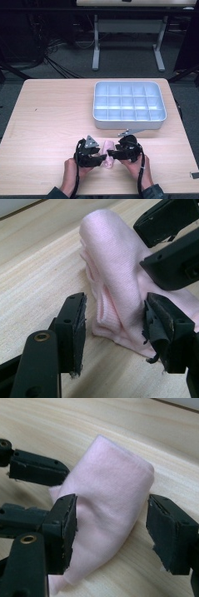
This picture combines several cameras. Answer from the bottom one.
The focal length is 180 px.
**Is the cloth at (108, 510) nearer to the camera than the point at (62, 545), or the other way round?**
The point at (62, 545) sits closer.

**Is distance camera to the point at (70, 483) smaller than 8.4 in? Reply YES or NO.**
YES

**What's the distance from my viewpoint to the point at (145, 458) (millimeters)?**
Maybe 144 mm.

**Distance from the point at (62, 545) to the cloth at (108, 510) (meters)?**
My estimate is 0.036 m.

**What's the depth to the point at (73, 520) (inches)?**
It's 3.2 in away.

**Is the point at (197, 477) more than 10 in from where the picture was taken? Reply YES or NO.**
NO

